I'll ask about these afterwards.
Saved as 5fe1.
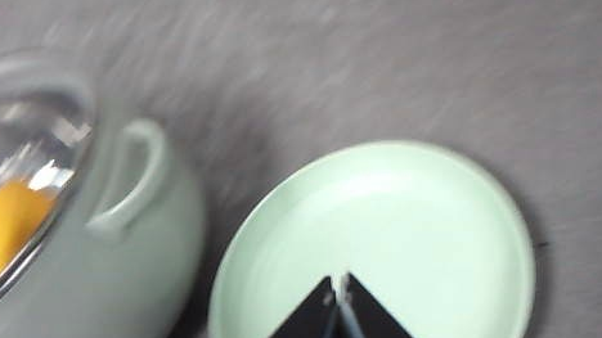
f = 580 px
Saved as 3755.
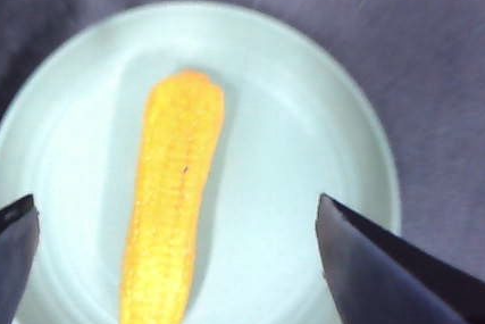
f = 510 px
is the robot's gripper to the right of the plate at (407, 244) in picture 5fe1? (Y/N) N
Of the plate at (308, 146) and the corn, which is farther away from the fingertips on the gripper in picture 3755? the plate
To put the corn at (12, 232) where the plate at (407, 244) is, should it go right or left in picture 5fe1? right
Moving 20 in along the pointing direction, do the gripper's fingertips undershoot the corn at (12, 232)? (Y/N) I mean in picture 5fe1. N
